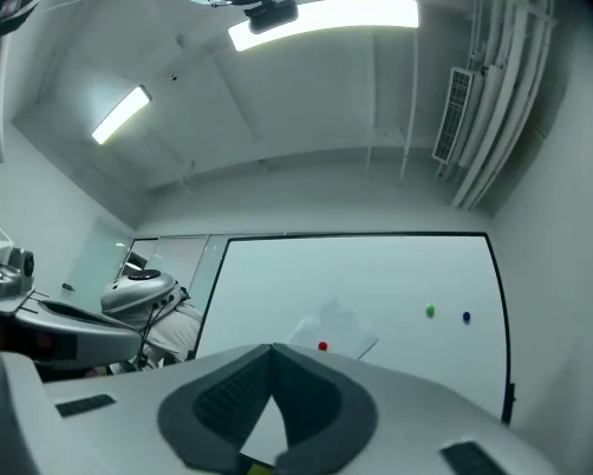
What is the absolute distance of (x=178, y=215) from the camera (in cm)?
262.8

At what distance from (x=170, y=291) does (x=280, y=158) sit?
222.6 cm

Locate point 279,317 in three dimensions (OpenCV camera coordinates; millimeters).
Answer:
(-57, 285, 594)

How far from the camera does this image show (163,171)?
8.189ft

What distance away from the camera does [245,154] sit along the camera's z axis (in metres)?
2.295

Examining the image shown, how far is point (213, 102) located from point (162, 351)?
2.399 meters

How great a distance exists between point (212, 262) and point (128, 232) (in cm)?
226.8

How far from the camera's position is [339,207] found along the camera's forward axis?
2063 millimetres

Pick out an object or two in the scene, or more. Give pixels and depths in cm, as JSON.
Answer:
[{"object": "sheet", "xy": [337, 326], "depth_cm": 53.6}]

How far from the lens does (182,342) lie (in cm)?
67.4

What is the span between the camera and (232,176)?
275.3 cm

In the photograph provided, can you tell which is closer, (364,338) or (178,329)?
(364,338)

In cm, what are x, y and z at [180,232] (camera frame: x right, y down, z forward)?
(-179.1, -11.4, 240.6)

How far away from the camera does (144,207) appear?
9.649ft

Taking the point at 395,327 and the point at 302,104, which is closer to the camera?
the point at 395,327

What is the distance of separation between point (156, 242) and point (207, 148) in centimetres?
173.7

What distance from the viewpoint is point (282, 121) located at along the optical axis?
6.204ft

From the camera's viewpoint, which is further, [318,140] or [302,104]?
[318,140]
